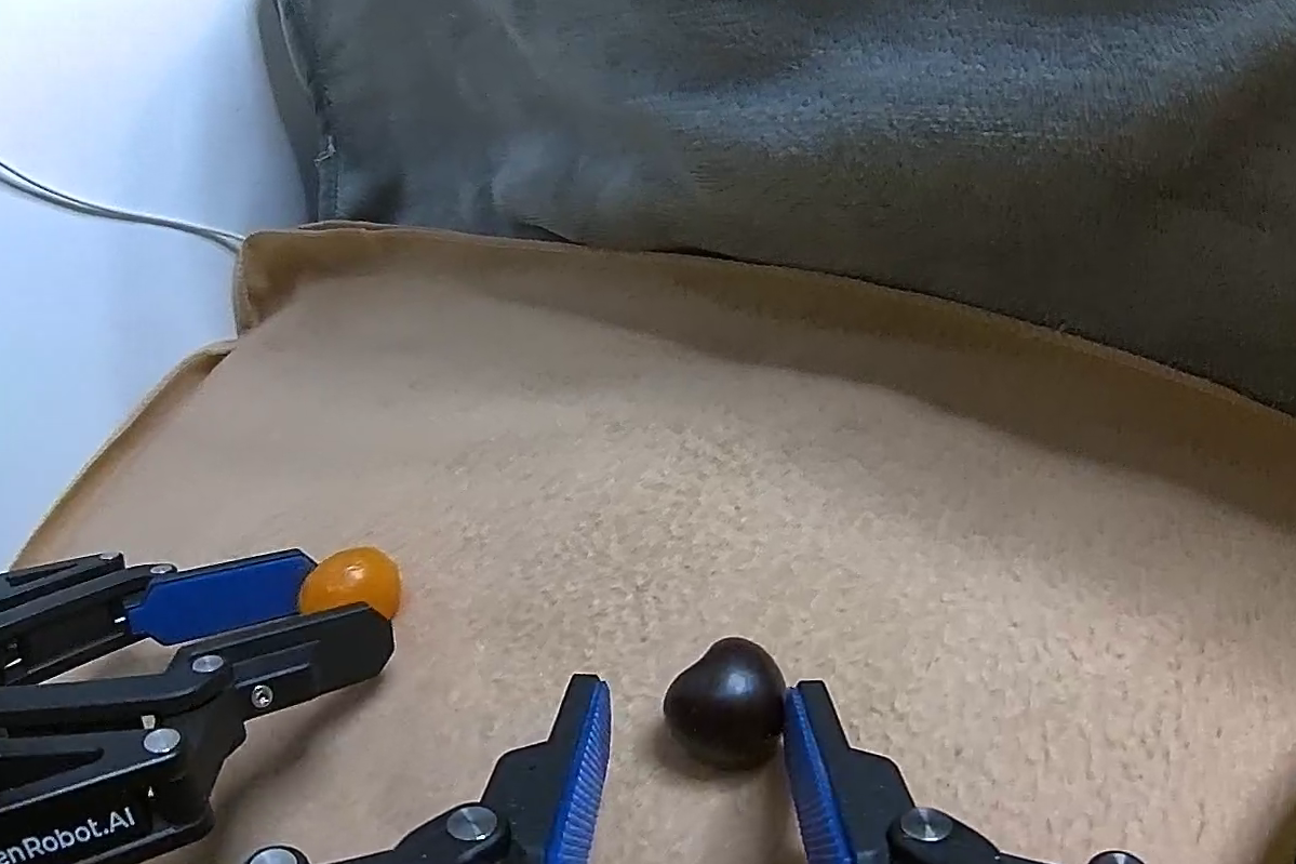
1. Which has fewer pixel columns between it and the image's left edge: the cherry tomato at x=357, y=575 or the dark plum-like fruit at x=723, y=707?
the cherry tomato
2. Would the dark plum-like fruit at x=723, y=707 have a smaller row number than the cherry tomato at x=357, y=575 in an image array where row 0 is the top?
no
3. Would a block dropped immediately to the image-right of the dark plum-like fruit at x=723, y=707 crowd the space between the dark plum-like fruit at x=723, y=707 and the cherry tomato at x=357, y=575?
no
